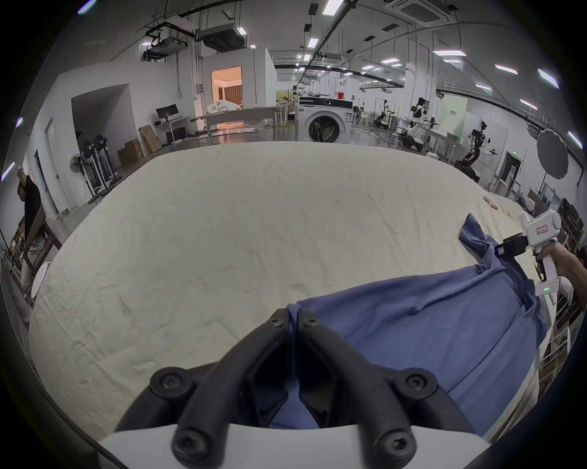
greater camera distance (the point at x=174, y=285, the point at x=153, y=152):
point at x=153, y=152
the point at x=187, y=136 distance from lens (centimeters):
440.3
the point at x=303, y=247 z-depth (centimeters):
26.4
